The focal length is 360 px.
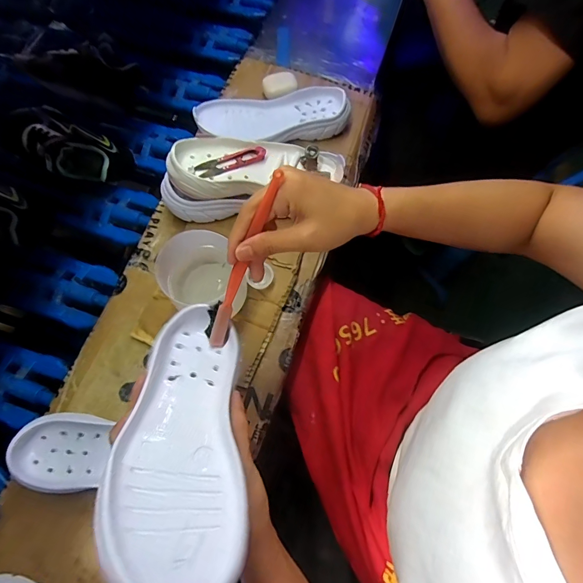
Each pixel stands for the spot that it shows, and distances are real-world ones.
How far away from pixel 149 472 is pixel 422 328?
1.377 feet

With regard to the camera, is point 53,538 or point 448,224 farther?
point 53,538

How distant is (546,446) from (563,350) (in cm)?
6.9

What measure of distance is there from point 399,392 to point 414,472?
0.558ft

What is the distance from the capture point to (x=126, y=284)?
494 millimetres

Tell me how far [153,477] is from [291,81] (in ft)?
2.009

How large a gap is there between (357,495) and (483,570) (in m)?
0.217

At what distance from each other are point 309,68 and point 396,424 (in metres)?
0.626

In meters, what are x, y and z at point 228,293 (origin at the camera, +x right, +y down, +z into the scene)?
(-0.057, 0.002, 0.327)

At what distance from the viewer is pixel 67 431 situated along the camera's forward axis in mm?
404

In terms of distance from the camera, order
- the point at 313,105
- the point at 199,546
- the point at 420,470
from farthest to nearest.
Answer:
the point at 313,105, the point at 420,470, the point at 199,546

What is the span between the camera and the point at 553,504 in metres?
0.188

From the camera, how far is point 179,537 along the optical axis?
217mm

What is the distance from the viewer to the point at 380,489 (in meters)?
0.386

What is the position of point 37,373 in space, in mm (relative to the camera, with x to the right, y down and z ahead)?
(-340, 109, 487)

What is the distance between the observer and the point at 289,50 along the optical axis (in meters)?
0.677

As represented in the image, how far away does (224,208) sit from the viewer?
1.635ft

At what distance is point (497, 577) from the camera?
19.7cm

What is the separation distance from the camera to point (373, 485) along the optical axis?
393 millimetres

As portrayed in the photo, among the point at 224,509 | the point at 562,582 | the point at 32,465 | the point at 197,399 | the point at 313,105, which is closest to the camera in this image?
the point at 562,582

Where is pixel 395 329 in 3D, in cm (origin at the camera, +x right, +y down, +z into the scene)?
(15.4, 5.7, 54.3)

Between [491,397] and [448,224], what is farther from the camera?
[448,224]

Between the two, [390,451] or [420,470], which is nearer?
[420,470]
